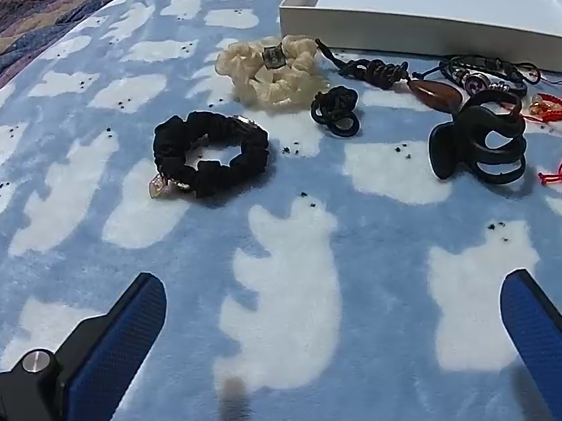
[request] Suppose a calibration error shifted a marker from the cream scrunchie located at (x=288, y=85) to the ruffled black scrunchie located at (x=174, y=139). In which direction is the shift, right or left?
[reply] left
[request] Which way would a fan aimed from the cream scrunchie located at (x=288, y=85) at the ruffled black scrunchie located at (x=174, y=139) push the air, right or left as seen by the camera?
[reply] left
